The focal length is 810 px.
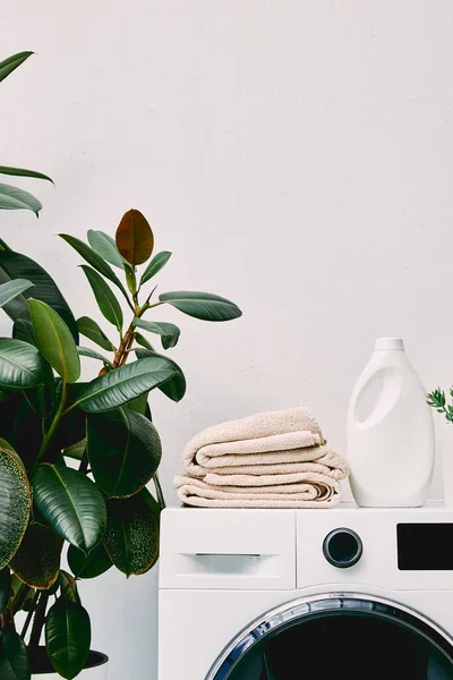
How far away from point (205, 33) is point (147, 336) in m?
0.69

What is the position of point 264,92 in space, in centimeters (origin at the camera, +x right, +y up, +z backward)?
(8, 55, -179)

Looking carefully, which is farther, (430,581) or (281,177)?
(281,177)

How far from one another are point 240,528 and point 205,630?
16 cm

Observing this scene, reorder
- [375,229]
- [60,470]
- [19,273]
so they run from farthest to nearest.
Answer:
[375,229]
[19,273]
[60,470]

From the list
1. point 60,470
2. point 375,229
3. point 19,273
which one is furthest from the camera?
point 375,229

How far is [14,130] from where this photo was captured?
1.81 meters

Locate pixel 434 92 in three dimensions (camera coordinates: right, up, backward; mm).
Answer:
(458, 545, -1775)

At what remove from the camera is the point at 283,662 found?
120 cm

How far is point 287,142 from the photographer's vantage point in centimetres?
178

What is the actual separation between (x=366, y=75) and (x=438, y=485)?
0.90 m

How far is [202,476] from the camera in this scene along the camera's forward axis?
1.34 m

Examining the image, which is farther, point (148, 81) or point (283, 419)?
point (148, 81)

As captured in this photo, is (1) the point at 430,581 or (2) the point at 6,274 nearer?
(1) the point at 430,581

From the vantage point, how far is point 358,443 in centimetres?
136

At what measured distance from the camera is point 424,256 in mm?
1748

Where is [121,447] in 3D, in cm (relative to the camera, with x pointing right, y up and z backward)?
(-16, -17, -125)

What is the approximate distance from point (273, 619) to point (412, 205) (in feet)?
3.16

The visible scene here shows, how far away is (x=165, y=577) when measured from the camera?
1.21 meters

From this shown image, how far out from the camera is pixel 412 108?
5.82ft

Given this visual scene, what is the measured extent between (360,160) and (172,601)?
104 cm

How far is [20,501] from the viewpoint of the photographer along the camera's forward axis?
112 cm

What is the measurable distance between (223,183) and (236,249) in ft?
0.50
